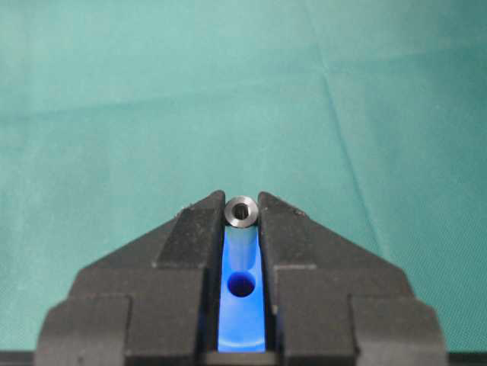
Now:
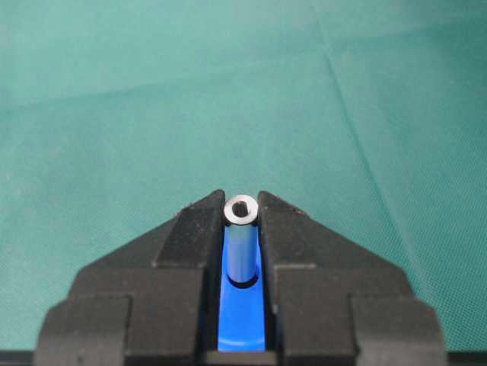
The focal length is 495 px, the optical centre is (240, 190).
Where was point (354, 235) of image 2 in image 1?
hidden
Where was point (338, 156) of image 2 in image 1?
[330, 173]
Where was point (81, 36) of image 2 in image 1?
[96, 48]
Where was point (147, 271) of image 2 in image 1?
on the gripper
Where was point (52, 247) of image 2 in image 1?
[68, 248]
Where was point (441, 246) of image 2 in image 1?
[418, 260]
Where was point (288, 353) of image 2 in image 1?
on the gripper
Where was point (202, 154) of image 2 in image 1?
[206, 166]
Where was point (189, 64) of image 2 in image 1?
[197, 79]
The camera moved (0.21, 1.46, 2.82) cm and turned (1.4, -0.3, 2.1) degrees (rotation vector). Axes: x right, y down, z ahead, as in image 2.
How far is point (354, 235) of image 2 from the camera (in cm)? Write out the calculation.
Match in image 1: hidden, so can't triangulate
Depth ≈ 26.2 cm
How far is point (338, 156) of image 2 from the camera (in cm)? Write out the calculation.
Match in image 1: (330, 173)
Lens distortion: small
Without the rotation = (330, 173) rotated by (-1.4, 0.3, -2.1) degrees = (332, 182)
Parallax in y = 182 - 156 = 26 px
Pixels from centre = 182 - 190 = -8 px
Depth = (focal length × move down - pixels from centre × move ahead) / parallax = (495 × 1.46 - (-8) × 2.82) / 26 = (722.7 - (-22.56)) / 26 = 745.26 / 26 = 28.7 cm
